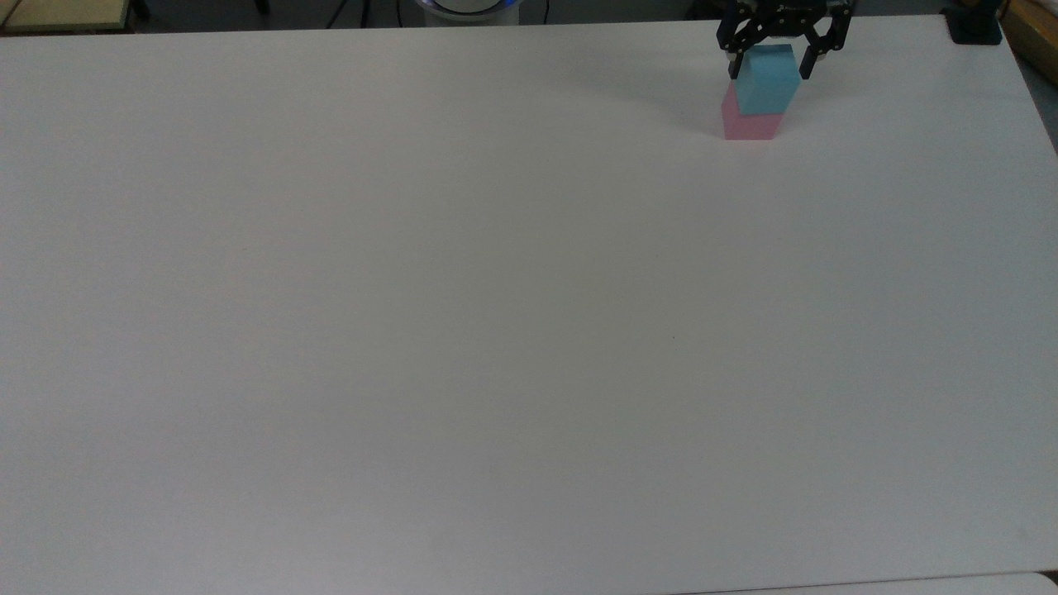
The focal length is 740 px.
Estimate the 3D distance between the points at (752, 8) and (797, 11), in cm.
5.2
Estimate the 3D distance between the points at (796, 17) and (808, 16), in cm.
1.5
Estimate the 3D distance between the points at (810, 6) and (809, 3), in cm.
0.4
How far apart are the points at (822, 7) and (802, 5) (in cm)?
4.8
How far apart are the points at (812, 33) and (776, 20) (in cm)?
5.4
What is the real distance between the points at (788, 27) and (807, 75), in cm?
8.2
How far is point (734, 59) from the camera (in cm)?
92.1
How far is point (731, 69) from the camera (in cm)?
93.4
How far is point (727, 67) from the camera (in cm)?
93.5
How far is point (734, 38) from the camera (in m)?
0.89
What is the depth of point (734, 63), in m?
0.93
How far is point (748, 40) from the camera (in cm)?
89.5
